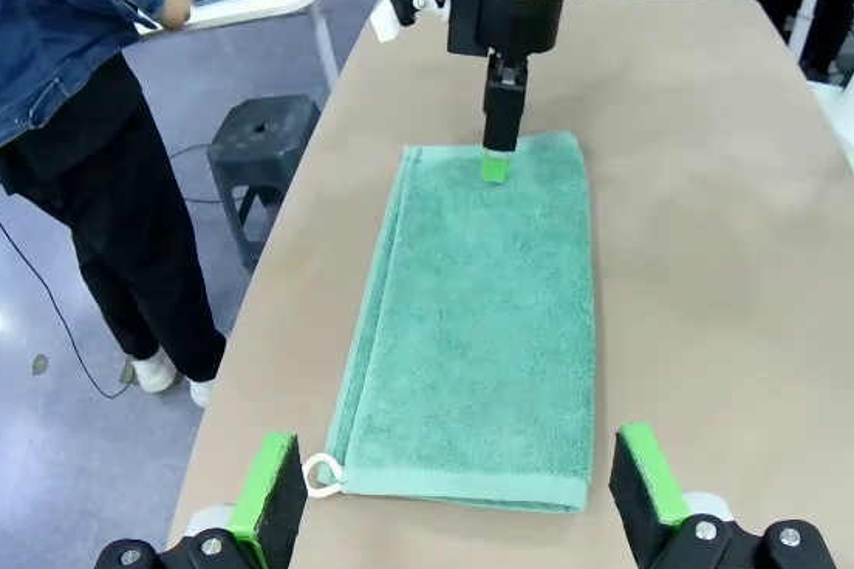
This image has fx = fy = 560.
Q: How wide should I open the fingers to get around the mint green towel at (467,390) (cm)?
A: 18 cm.
